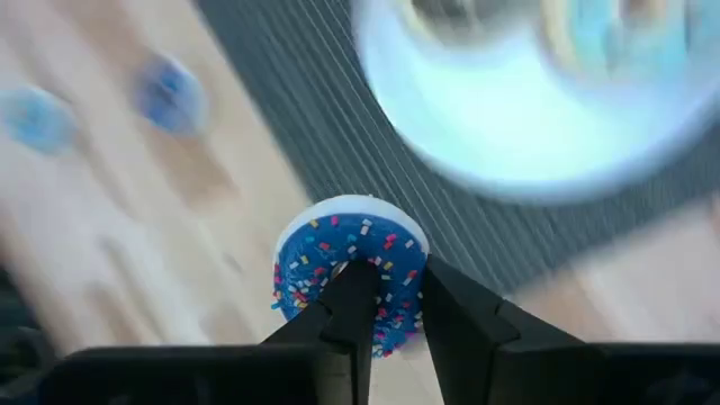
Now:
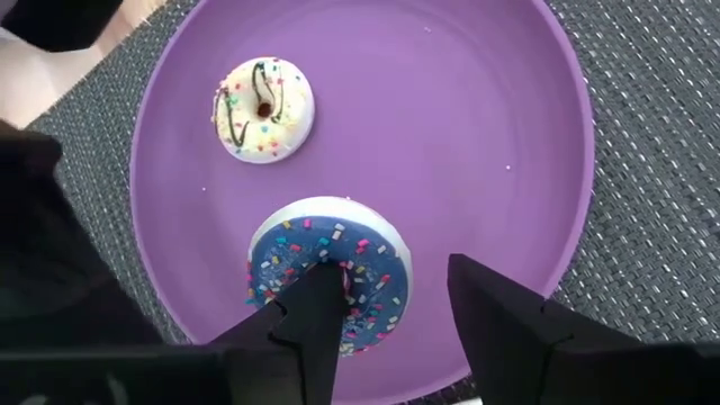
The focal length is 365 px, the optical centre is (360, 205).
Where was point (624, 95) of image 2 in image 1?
out of view
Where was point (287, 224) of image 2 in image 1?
moved
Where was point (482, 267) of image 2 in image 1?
on the gripper
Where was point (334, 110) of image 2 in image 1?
out of view
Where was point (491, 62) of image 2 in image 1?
out of view
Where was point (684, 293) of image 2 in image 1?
out of view
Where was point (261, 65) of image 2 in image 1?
out of view
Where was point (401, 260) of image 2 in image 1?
moved
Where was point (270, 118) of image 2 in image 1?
out of view
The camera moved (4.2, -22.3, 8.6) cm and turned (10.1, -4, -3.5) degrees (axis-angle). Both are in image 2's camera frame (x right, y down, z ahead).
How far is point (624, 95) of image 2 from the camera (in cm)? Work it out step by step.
Same point in image 1: out of view, so can't triangulate
Depth ~ 13.9 cm
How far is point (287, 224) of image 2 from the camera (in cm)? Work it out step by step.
Same point in image 1: it moved, so can't triangulate
Depth ~ 9.1 cm
